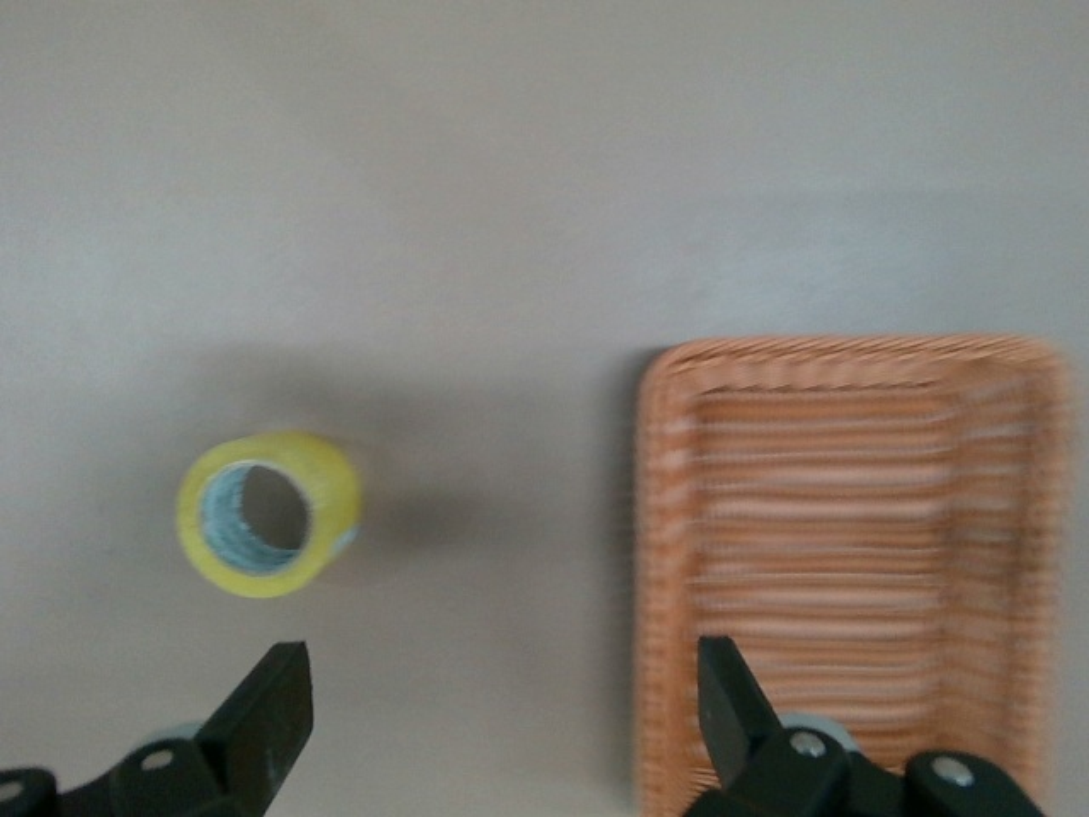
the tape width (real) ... 11.8 cm.
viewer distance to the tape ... 45.1 cm.
